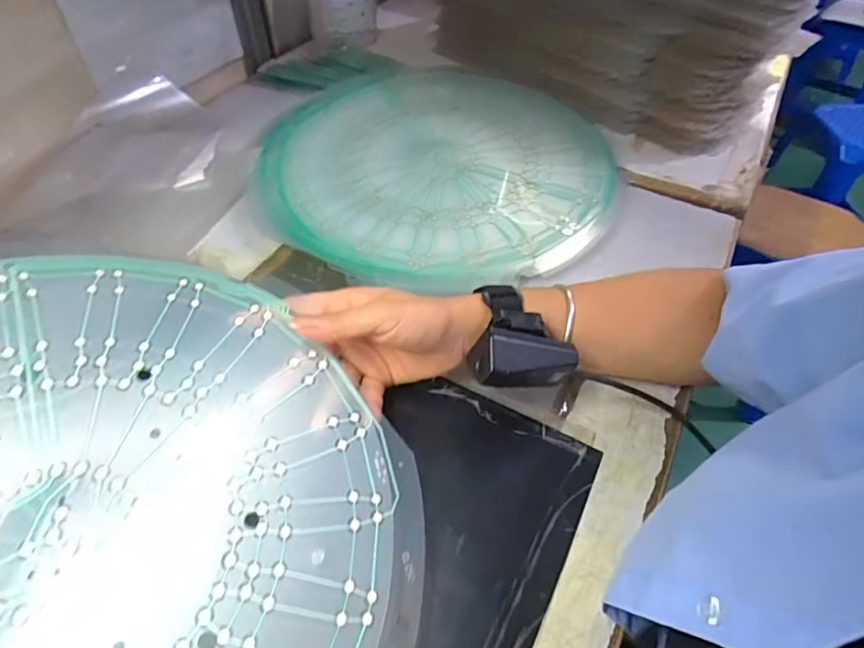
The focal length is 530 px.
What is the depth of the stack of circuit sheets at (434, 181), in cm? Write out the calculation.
Edge pixels: (262, 148), (613, 210)
Real span ≈ 37.7 cm
Span in pixels = √((613 - 262)² + (210 - 148)²) = 356 px
Depth = focal length × real span / span in pixels = 530 × 37.7 / 356 = 56.1 cm
